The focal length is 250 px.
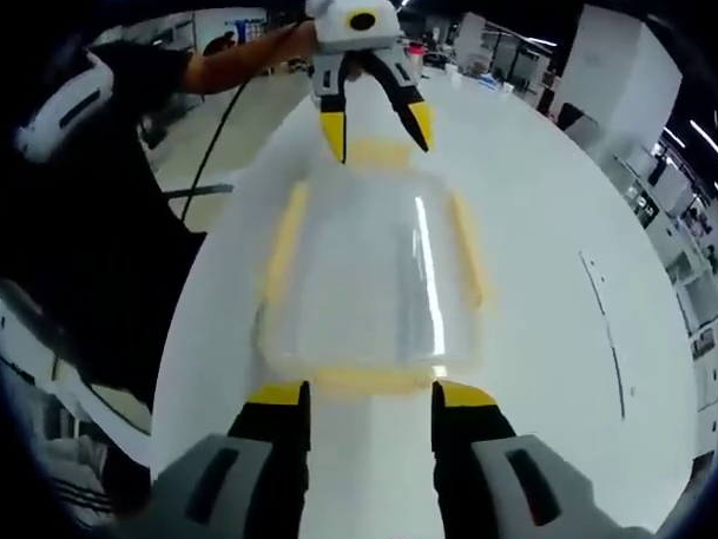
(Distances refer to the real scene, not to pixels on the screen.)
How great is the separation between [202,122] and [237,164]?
72.19 inches

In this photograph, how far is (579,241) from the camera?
315mm

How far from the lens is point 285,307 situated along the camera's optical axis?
229 millimetres

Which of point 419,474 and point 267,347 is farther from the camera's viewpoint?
point 267,347

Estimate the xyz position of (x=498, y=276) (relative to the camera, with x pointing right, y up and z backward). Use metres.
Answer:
(0.163, -0.008, -0.260)

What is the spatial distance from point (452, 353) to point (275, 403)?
0.17 metres

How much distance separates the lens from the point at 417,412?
7.02 inches

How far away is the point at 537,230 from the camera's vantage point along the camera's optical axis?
0.32 metres

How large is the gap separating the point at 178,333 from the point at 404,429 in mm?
237

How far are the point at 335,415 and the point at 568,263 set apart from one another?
38.0cm

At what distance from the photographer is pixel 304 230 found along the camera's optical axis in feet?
0.94

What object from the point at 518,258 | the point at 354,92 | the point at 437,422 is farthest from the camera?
the point at 354,92

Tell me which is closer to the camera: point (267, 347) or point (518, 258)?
point (267, 347)

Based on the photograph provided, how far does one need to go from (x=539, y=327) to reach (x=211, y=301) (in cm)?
36.0

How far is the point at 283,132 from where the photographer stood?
17.35 inches

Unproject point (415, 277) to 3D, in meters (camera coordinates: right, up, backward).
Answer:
(0.059, -0.008, -0.254)

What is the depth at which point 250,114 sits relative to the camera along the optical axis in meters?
2.55

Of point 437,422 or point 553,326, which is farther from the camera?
point 553,326

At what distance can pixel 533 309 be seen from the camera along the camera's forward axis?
9.29 inches

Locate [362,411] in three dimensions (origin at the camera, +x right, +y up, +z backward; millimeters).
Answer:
(2, -114, -178)

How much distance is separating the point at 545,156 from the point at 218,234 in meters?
0.81

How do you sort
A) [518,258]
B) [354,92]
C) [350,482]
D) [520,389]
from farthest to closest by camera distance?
[354,92] > [518,258] > [520,389] > [350,482]

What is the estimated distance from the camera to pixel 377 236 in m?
0.28
